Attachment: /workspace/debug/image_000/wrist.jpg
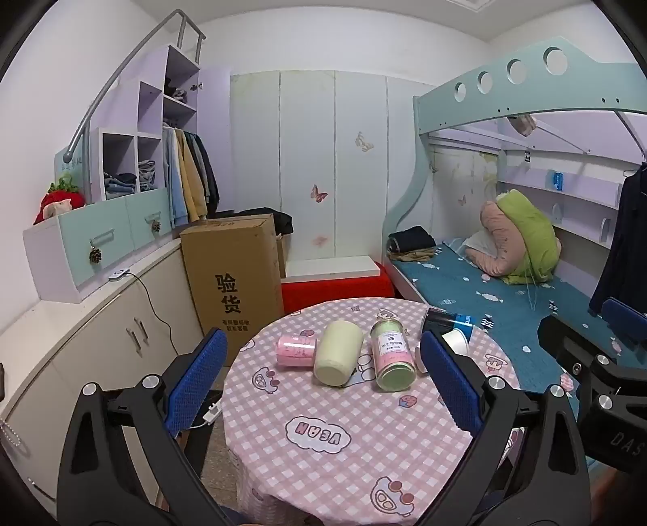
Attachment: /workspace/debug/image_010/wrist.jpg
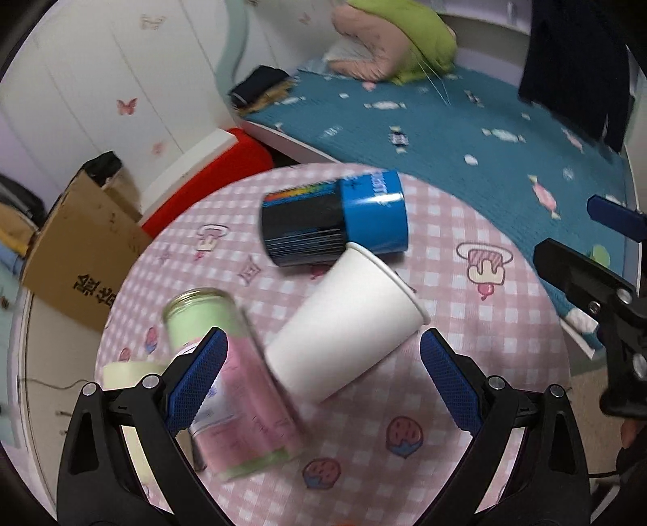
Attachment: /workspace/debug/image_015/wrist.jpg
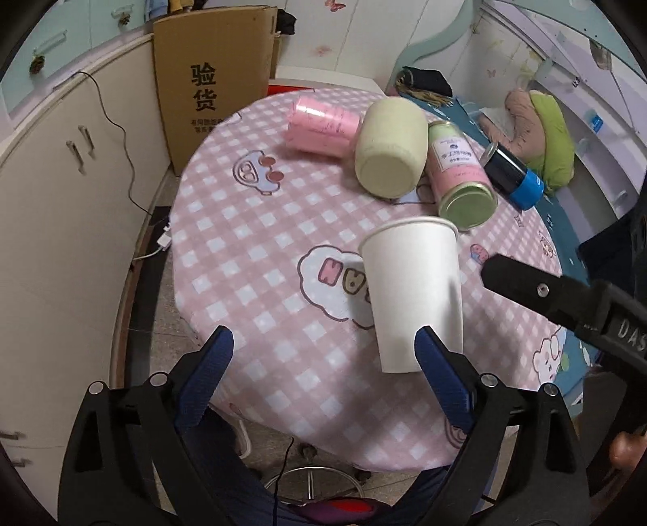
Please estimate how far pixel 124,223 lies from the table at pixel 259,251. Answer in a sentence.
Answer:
The distance from pixel 124,223 to the table at pixel 259,251 is 0.88 m.
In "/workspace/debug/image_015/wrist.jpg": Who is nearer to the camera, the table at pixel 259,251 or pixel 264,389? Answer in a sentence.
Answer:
Comparing how far the table at pixel 259,251 and pixel 264,389 are from the camera, the nearer is pixel 264,389.
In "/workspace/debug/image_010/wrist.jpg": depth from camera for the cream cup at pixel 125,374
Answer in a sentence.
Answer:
The distance between the camera and the cream cup at pixel 125,374 comes out to 0.13 m.
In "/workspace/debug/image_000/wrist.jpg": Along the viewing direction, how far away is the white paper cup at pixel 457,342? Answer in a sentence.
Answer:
From the lens, the white paper cup at pixel 457,342 is about 0.38 m away.
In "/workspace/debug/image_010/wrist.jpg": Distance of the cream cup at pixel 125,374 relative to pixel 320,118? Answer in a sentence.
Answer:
As the crow flies, pixel 320,118 to the cream cup at pixel 125,374 is 1.06 m.
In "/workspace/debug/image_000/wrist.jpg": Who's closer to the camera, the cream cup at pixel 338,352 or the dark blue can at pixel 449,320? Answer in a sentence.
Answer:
Weighing the cream cup at pixel 338,352 against the dark blue can at pixel 449,320 for camera distance, the nearer is the cream cup.
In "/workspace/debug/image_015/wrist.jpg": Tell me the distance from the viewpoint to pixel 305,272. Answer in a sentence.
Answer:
Pixel 305,272 lies at roughly 0.19 m from the camera.
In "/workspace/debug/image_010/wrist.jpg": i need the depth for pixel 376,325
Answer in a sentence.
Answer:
Pixel 376,325 sits 0.13 m from the camera.
